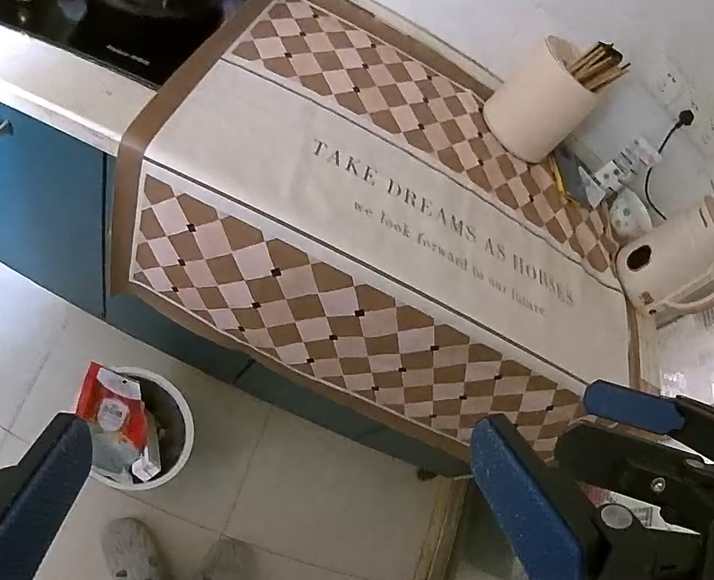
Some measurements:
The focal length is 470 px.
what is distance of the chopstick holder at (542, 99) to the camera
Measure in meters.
0.72

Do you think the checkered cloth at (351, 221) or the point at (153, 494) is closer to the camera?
checkered cloth at (351, 221)

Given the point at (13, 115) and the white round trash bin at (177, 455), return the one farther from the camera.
white round trash bin at (177, 455)

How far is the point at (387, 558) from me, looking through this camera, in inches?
47

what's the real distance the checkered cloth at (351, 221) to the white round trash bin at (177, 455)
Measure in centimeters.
61

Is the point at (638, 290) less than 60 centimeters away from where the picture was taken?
No.

